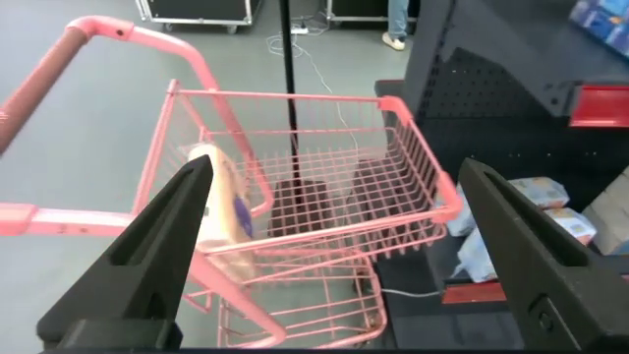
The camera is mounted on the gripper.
Input: Who is nearer to the camera, pixel (556, 81) or pixel (277, 43)?
Output: Pixel (556, 81)
Input: Who is nearer to the camera, pixel (428, 72) or pixel (149, 56)?
Output: Pixel (428, 72)
Input: Who is nearer to the camera, pixel (591, 115) or pixel (359, 35)?
Output: Pixel (591, 115)
Input: What depth would a depth sensor at the camera report for pixel (283, 147)?
Output: 1.58 m
Input: Not the pixel distance, the real one: how far is pixel (428, 72) from pixel (149, 56)?
Output: 2.08 m
Input: Estimate the distance that separates pixel (359, 35) and pixel (591, 115).
Output: 2.29 m
Input: Pixel (283, 147) is how far from pixel (556, 81)?
Output: 1.31 m
